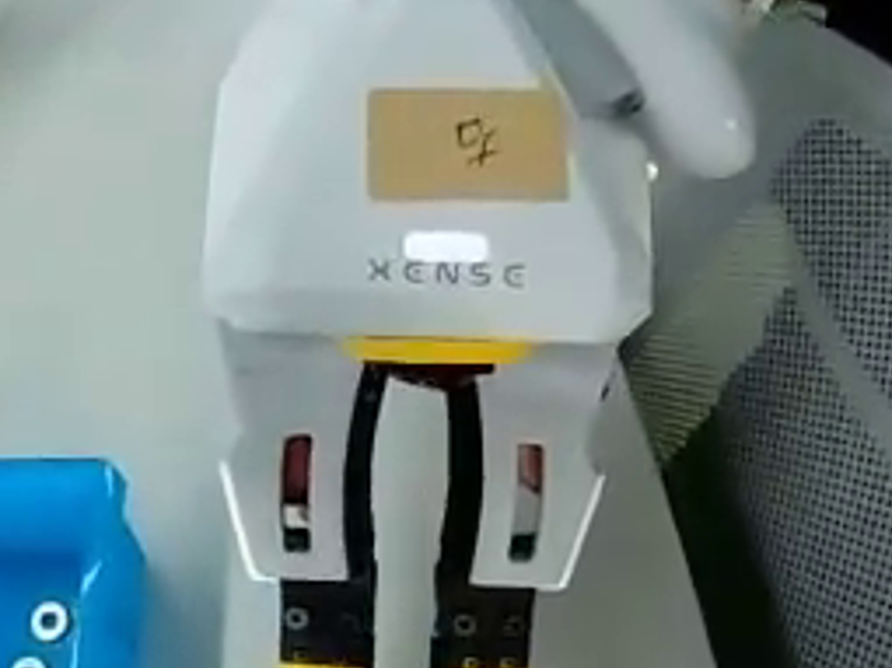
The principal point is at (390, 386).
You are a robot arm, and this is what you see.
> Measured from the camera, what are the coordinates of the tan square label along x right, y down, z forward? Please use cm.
[0.6, -2.7, 8.7]
